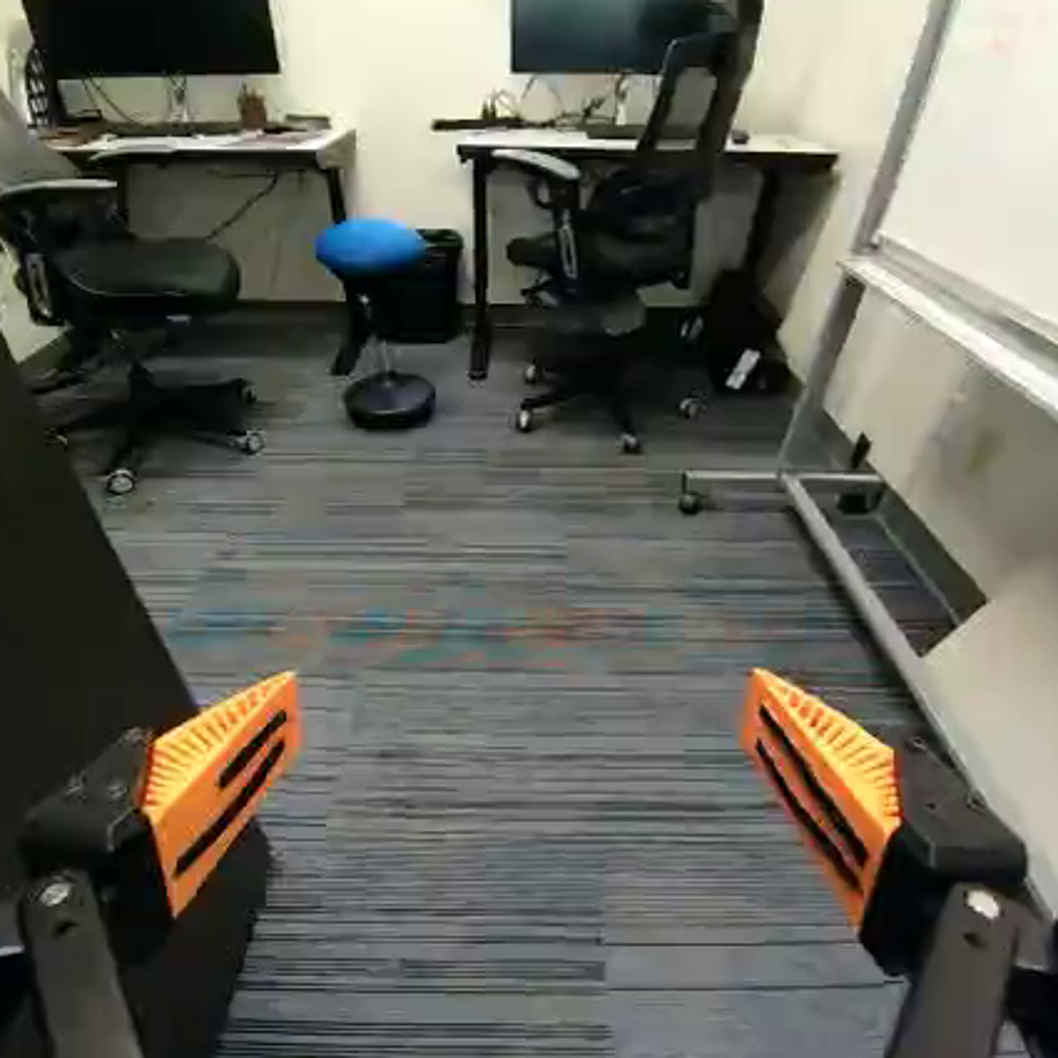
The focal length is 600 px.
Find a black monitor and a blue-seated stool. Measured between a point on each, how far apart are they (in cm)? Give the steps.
Black monitor: pixel (123, 6), depth ≈ 192.4 cm
Blue-seated stool: pixel (367, 252), depth ≈ 167.9 cm
Difference across the image ≈ 130.1 cm
Depth difference = 192.4 - 167.9 = 24.5 cm
Distance = sqrt(difference across the image^2 + depth difference^2) = sqrt(130.1^2 + 24.5^2) = 132.4 cm
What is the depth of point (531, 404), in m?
2.05
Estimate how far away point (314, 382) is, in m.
2.36
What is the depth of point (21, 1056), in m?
0.46
